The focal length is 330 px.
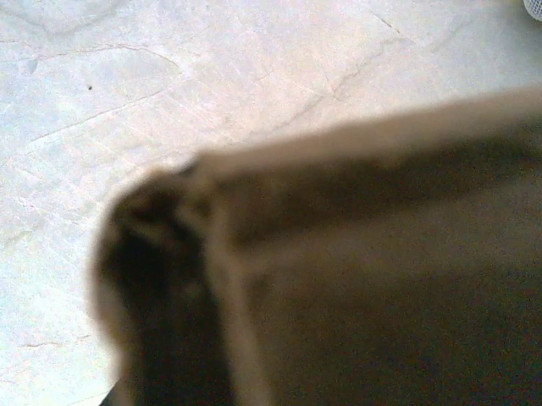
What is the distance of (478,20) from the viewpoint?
25.8 centimetres

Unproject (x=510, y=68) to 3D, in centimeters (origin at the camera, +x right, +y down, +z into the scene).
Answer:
(19.6, -10.9, 26.4)

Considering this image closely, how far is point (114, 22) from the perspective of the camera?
234 millimetres

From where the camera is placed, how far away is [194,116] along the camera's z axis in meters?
0.245

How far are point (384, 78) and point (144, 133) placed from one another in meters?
0.187

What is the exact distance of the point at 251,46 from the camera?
0.801 ft

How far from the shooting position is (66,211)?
0.798 ft

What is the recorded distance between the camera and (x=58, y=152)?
0.783 feet

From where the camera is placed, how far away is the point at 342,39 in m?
0.250

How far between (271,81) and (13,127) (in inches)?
7.39

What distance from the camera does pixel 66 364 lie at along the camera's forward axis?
10.00 inches

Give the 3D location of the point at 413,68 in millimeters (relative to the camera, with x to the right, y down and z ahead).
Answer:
(115, -106, 257)

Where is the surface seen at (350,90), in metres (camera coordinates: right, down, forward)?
(0.064, -0.087, 0.254)

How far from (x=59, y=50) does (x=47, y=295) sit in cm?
17.9

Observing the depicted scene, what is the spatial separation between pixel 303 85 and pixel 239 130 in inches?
2.33

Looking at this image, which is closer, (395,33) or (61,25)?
(61,25)

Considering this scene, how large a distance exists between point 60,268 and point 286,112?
206 millimetres

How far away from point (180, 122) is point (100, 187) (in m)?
0.076

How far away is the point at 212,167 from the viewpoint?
0.242 meters
